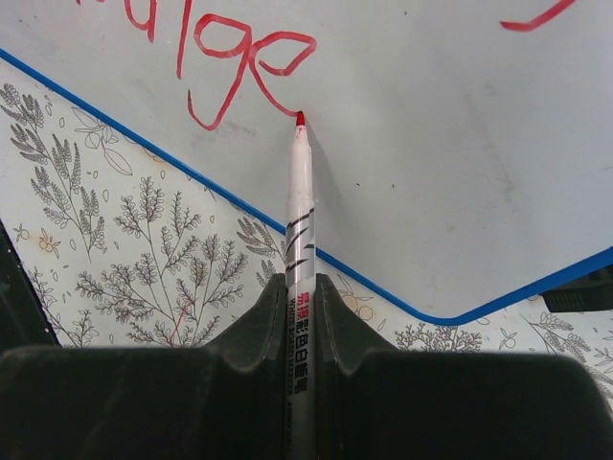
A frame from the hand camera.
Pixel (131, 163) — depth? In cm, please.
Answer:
Pixel (131, 163) appears at a camera distance of 21 centimetres.
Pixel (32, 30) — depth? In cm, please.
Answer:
Pixel (32, 30) appears at a camera distance of 17 centimetres.
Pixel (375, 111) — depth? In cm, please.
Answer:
Pixel (375, 111) appears at a camera distance of 13 centimetres.
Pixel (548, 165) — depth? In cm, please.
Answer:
Pixel (548, 165) appears at a camera distance of 12 centimetres.
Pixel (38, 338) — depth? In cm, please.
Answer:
Pixel (38, 338) appears at a camera distance of 23 centimetres.
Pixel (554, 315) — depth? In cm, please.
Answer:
Pixel (554, 315) appears at a camera distance of 20 centimetres.
